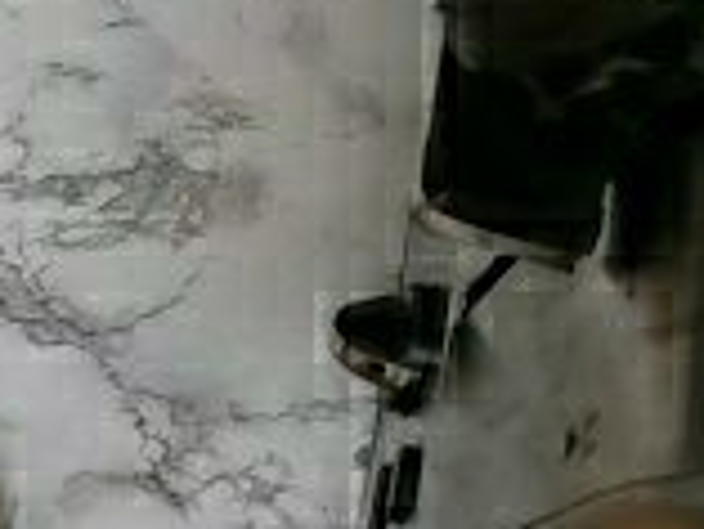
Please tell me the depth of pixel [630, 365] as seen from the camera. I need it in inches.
about 7.2 inches
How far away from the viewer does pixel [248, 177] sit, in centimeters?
about 35.1 centimeters
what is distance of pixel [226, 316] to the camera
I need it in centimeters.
about 33.6 centimeters
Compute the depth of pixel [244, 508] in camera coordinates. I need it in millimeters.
about 319 millimeters
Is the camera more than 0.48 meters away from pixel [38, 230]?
nope
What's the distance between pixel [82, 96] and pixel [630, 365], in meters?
about 0.203 meters
